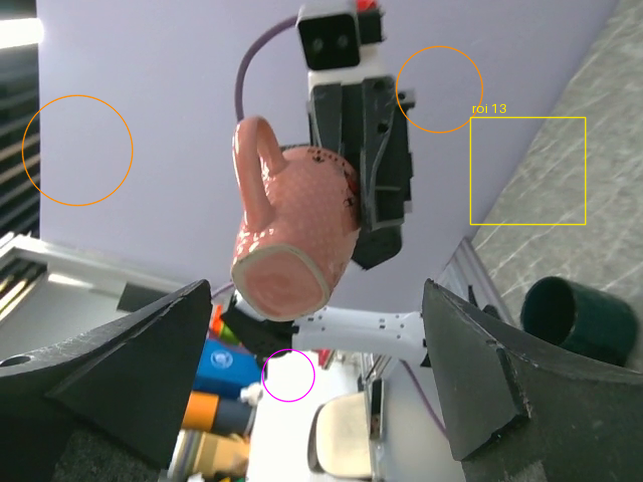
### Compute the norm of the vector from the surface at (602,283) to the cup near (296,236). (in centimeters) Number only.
47.7

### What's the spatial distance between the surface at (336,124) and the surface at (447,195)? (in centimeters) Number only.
57.8

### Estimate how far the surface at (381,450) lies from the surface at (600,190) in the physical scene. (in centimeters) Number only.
76.4

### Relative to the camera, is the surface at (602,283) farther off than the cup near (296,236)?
Yes.

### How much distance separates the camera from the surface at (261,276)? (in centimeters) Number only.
18.4

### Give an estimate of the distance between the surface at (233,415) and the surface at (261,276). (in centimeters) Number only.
270.2

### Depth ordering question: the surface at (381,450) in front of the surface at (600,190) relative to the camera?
No.

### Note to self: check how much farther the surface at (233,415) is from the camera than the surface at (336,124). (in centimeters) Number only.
230.2

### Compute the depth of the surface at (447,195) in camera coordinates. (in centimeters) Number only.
79.1

